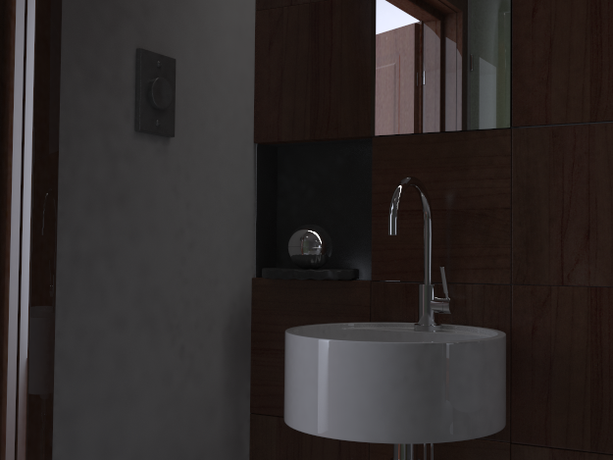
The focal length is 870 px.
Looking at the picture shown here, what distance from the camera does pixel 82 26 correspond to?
1.60 meters

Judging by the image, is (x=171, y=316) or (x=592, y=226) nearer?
(x=592, y=226)

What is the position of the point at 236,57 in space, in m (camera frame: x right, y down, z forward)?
(-0.16, -0.40, 2.01)

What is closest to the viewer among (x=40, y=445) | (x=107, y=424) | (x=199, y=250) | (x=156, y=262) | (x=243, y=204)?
(x=40, y=445)

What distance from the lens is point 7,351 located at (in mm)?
1507

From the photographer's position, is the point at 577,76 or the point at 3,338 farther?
the point at 577,76

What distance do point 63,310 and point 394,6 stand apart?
37.1 inches

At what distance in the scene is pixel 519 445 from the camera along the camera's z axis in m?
1.72

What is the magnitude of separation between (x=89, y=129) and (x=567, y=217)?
93cm

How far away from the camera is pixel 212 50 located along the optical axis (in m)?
1.93

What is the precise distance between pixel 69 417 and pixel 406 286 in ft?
2.39

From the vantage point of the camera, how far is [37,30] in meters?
1.50

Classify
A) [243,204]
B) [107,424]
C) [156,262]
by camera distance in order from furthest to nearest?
1. [243,204]
2. [156,262]
3. [107,424]

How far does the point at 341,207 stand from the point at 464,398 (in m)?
0.73

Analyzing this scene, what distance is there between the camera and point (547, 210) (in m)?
1.71

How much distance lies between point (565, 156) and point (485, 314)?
1.17 feet

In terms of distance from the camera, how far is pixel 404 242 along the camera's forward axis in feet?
6.11

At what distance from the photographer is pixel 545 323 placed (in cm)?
170

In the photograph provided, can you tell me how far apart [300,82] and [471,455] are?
91cm

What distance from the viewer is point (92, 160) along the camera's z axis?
1.62 m

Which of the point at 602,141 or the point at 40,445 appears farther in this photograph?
the point at 602,141

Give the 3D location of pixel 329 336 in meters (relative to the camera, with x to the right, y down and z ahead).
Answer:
(0.05, 0.22, 1.79)

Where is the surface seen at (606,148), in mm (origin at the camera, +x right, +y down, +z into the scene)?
(579, -157, 1652)
